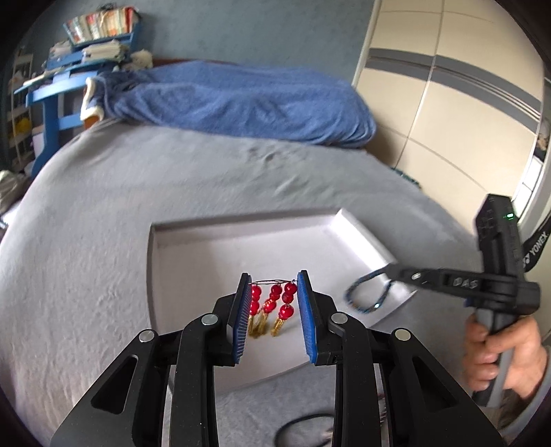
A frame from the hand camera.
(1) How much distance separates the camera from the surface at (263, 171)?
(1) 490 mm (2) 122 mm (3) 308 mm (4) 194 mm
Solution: (1)
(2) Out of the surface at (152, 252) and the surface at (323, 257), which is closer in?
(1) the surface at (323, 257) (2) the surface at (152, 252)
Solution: (2)
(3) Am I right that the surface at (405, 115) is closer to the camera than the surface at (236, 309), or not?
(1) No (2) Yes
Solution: (1)
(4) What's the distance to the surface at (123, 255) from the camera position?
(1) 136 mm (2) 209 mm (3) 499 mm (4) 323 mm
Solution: (2)
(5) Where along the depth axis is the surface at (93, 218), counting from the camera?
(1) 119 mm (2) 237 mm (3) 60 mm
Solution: (2)
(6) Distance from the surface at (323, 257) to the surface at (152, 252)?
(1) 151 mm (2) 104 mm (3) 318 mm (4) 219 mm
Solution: (4)
